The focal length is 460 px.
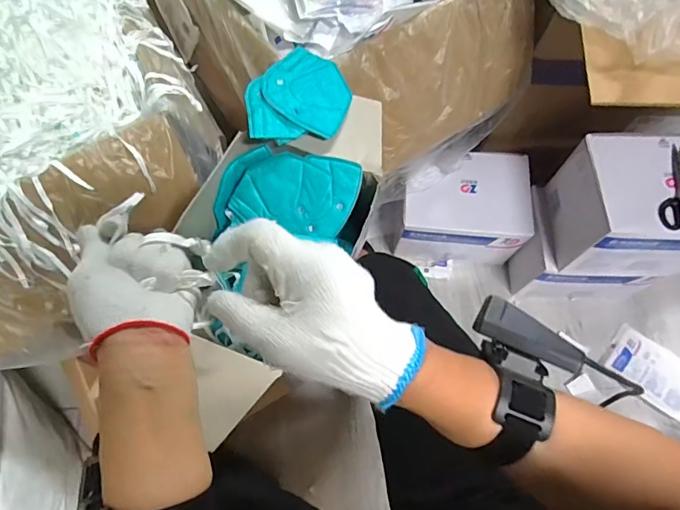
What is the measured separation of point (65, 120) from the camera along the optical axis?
22.54 inches

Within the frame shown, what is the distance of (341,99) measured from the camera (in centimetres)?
59.4

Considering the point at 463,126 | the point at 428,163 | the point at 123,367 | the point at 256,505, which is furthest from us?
the point at 428,163

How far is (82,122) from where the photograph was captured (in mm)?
582

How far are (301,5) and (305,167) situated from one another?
0.870 feet

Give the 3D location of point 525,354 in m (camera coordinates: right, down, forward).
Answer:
(0.125, 0.068, 0.322)

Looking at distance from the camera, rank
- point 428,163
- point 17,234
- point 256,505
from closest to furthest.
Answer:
1. point 256,505
2. point 17,234
3. point 428,163

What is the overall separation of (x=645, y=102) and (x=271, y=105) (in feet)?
1.594

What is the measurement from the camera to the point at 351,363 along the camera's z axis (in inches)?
11.29

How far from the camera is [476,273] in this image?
44.74 inches

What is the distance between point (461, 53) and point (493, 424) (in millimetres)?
605

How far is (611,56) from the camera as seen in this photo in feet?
2.112

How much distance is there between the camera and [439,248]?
113.1 centimetres

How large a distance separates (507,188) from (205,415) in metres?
0.791

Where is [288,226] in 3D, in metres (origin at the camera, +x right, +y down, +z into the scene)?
(-0.067, -0.037, 0.593)

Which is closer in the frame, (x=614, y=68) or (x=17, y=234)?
(x=17, y=234)

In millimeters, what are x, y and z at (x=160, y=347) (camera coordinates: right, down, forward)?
(-114, 59, 285)

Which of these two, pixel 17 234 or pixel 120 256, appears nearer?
pixel 120 256

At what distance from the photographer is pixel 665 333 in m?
1.101

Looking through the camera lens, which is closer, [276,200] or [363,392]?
[363,392]

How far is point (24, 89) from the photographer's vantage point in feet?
1.790

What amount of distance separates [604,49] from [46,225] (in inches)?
30.72

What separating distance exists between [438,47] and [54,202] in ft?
1.917
